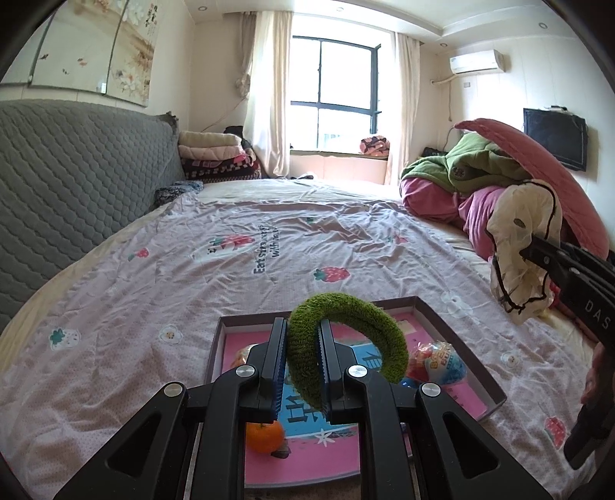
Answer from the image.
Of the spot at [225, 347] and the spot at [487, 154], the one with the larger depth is the spot at [487, 154].
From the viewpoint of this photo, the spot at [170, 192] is 1086 mm away.
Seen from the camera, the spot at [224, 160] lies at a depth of 1643 mm.
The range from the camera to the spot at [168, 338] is 278 mm.
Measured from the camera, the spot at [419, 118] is 2495 mm away.
